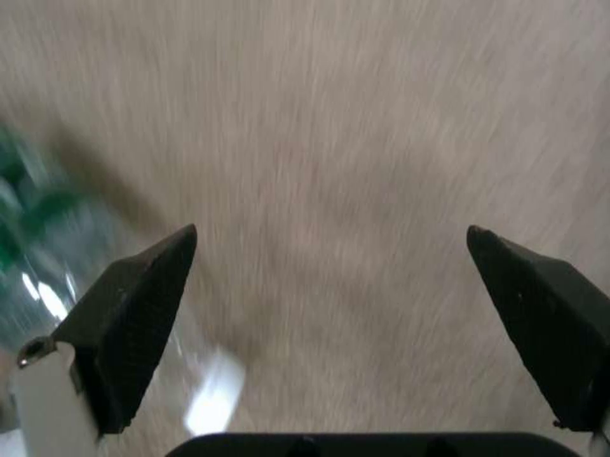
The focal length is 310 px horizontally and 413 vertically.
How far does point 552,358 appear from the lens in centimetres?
8.1
